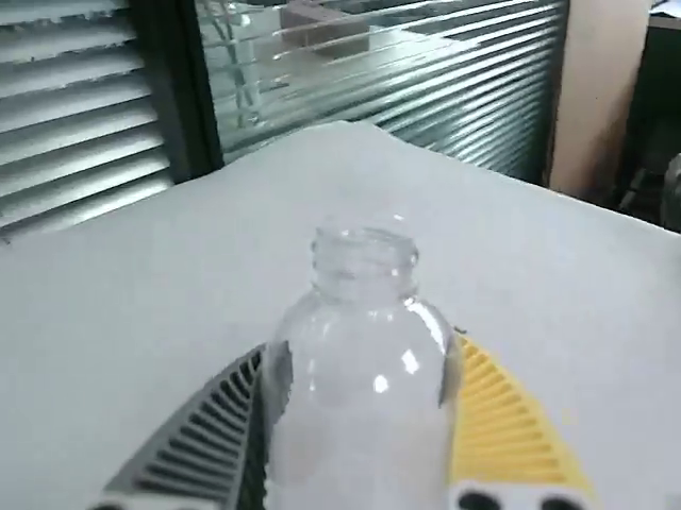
From the camera's viewpoint, is point (211,243) closer in than point (233,146)? Return a boolean.
Answer: True
I want to know how far point (537,248) is from the camera.
Answer: 0.357 m.
Tell me if point (294,176) is farther away than point (64,256). Return a boolean.
Answer: True
So is point (484,336) further from the camera than 0.2 m, would you say? Return a boolean.
Answer: True
how far between point (401,184) and point (64,256)
Answer: 0.278 m.
